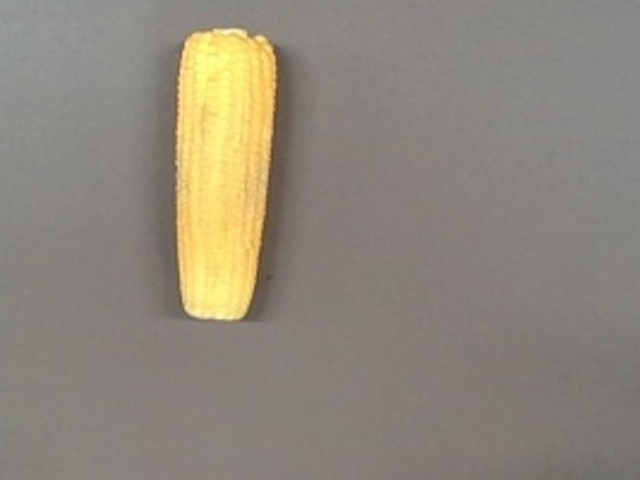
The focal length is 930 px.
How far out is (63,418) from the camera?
21.91 inches

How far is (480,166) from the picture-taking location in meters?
0.535

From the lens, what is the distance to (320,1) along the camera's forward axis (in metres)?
0.525

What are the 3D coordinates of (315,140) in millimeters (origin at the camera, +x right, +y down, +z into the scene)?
(-3, -55, 534)

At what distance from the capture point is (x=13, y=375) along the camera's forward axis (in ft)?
1.817

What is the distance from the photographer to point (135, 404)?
1.820 ft

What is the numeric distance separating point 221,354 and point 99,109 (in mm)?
157

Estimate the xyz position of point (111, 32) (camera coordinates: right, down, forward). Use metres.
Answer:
(-0.116, -0.114, 0.528)

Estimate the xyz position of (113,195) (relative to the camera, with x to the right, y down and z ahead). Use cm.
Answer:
(-11.9, -2.5, 54.0)

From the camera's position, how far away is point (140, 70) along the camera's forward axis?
0.531 meters

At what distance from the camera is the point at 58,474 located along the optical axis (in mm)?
561

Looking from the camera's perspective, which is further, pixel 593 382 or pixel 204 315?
pixel 593 382

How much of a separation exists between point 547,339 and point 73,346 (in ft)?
0.926

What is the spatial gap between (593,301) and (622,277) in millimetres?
21

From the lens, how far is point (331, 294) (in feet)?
1.789

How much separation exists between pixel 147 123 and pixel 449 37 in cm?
17.5

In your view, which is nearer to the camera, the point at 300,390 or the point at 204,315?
the point at 204,315

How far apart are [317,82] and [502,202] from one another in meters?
0.124

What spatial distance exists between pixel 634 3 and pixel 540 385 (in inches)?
8.60

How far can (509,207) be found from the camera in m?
0.537
